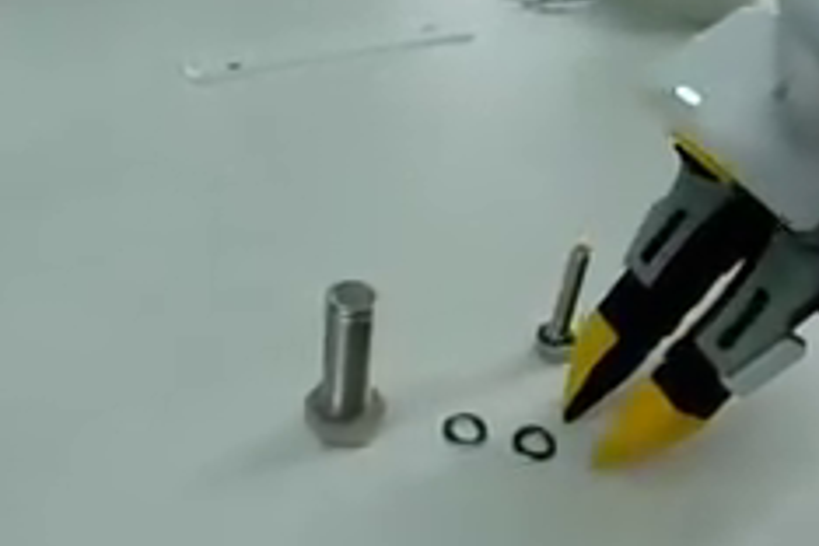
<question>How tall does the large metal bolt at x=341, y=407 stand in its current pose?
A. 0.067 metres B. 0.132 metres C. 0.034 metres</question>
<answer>A.</answer>
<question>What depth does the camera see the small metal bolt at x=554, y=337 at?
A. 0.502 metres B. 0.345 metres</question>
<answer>B.</answer>
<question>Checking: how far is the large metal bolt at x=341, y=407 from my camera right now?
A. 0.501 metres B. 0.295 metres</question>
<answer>B.</answer>
